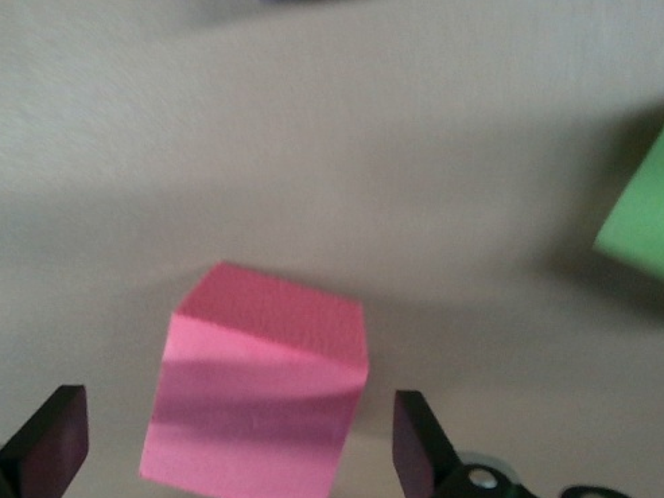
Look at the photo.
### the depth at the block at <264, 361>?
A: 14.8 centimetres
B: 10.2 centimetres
A: 14.8 centimetres

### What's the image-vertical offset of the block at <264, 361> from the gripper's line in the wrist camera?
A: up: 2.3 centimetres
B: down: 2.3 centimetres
A: up: 2.3 centimetres

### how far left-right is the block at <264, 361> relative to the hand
Right: 0.8 centimetres

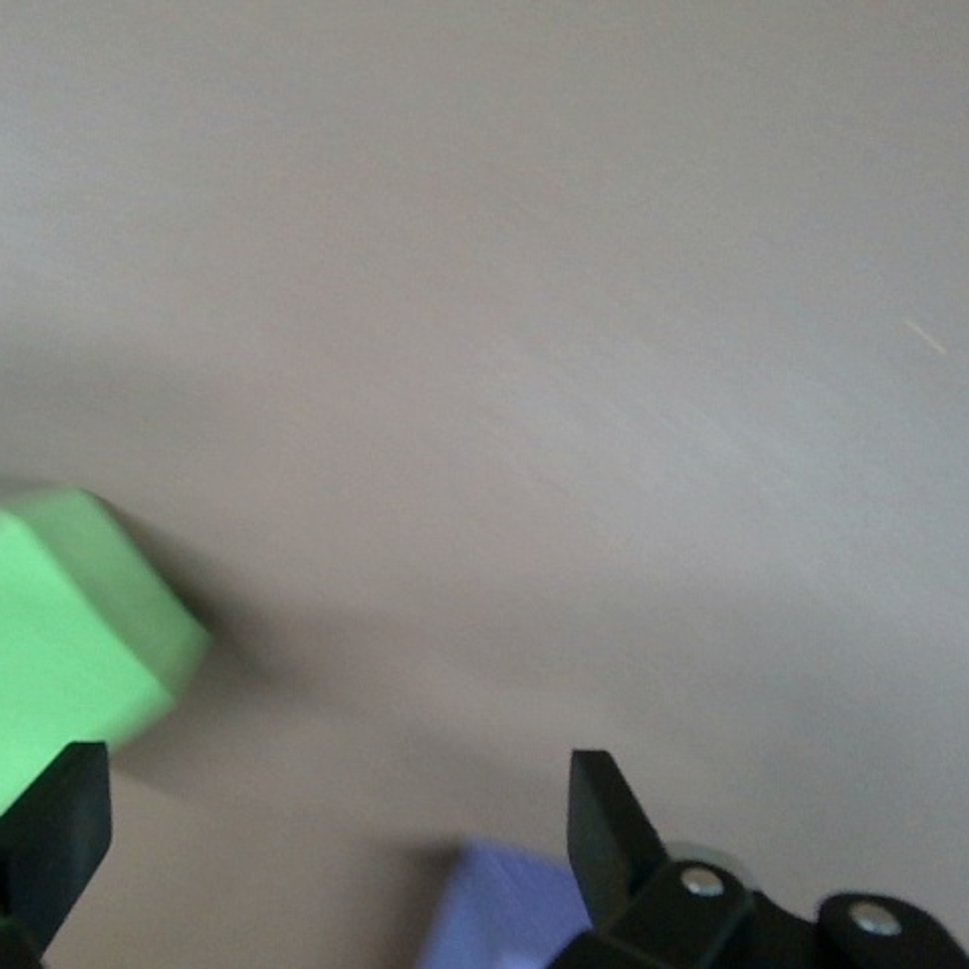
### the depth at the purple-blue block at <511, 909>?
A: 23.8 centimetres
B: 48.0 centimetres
A: 23.8 centimetres

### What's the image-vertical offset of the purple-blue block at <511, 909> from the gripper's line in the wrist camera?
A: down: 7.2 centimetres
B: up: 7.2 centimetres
A: down: 7.2 centimetres

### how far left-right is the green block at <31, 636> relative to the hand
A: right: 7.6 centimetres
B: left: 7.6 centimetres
B: left: 7.6 centimetres

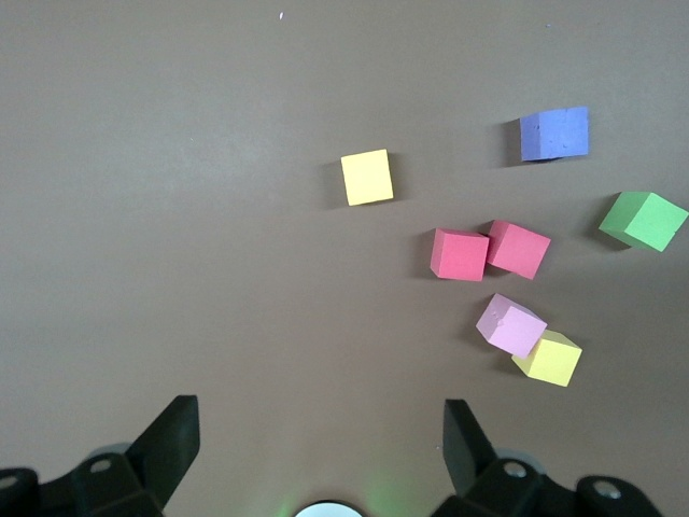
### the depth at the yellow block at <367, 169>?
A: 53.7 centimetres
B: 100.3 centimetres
A: 53.7 centimetres

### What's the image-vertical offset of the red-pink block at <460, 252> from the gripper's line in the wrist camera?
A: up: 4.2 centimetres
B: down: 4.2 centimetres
A: up: 4.2 centimetres

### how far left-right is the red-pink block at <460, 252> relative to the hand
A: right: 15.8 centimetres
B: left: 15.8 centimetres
A: right: 15.8 centimetres

